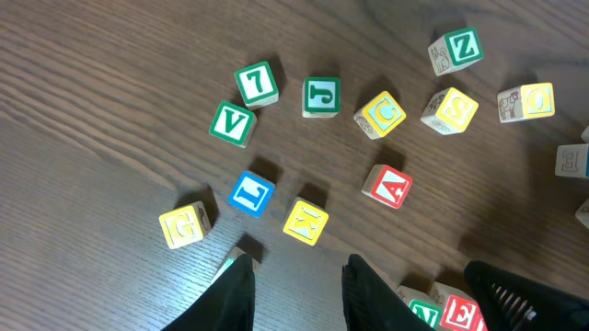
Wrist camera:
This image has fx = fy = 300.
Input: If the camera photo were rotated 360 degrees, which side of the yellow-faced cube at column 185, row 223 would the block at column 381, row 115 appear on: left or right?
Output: right
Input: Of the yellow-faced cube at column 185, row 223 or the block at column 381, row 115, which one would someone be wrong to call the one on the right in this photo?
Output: the yellow-faced cube
